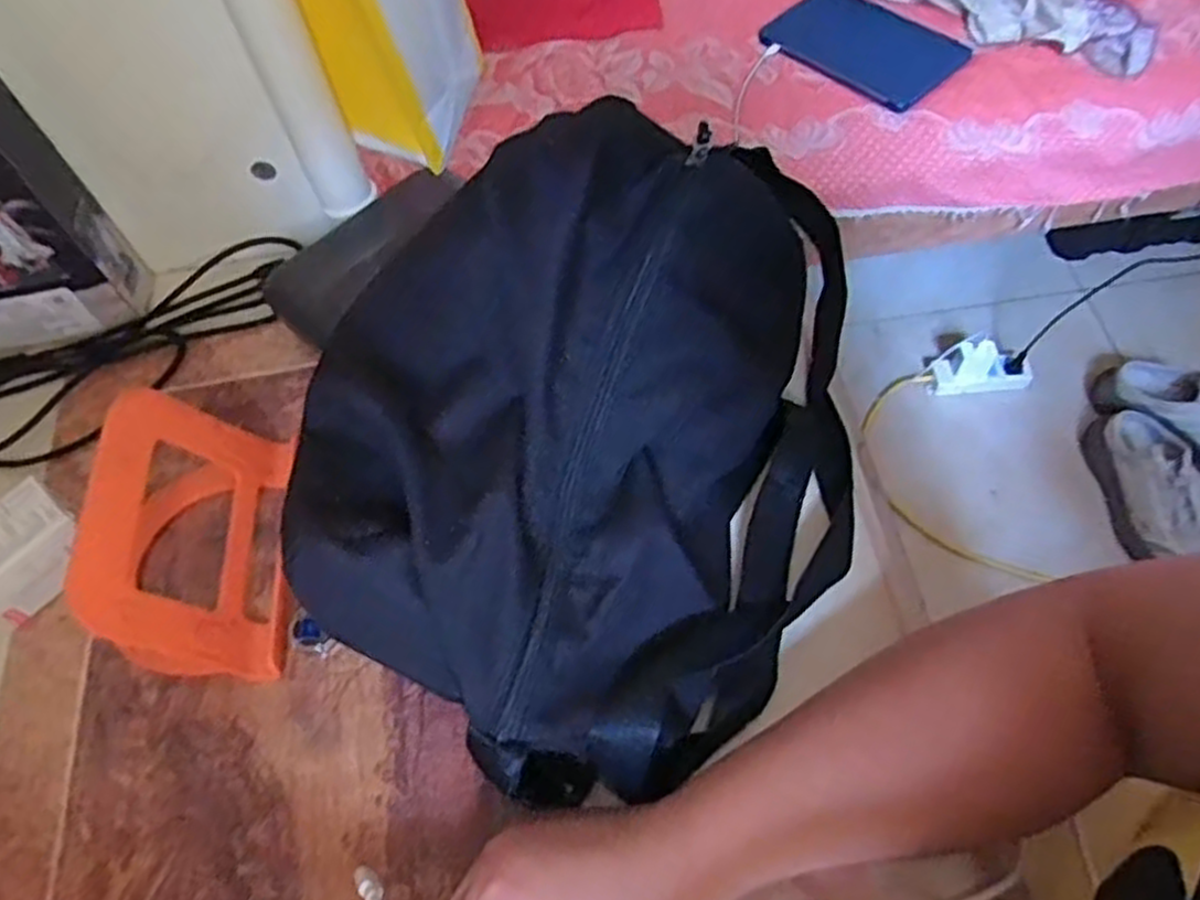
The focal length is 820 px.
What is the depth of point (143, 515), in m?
0.371
